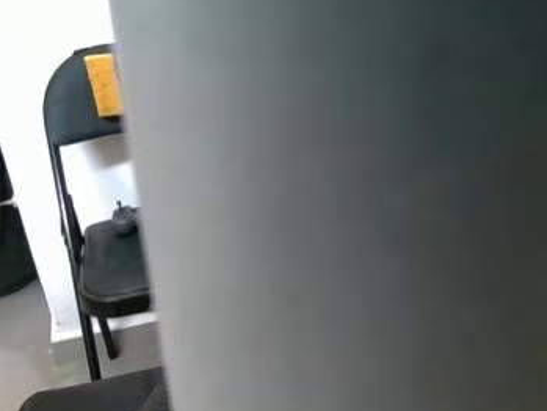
[request] Need the farther of the spot at <112, 292> and the spot at <344, 284> from the camera.
[reply] I think the spot at <112, 292>.
[request] how far away is the spot at <535, 159> from the camera in this shot
(in cm) A rough figure will do.
[reply] 4 cm.
[request] Is the distance from the camera to the spot at <102, 312> smaller than the distance from the camera to the spot at <525, 283>? (Y/N)
[reply] N
[request] What is the distance between the camera and the spot at <221, 254> (cm)? A rough figure will do.
[reply] I'd say 5 cm.
[request] Estimate the distance from the camera to the spot at <508, 124>. (in cm) A rough figure will do.
[reply] 4 cm.
[request] how far between the spot at <535, 159> and the spot at <102, 312>
(in cm) A rough figure will do.
[reply] It comes to 107 cm.
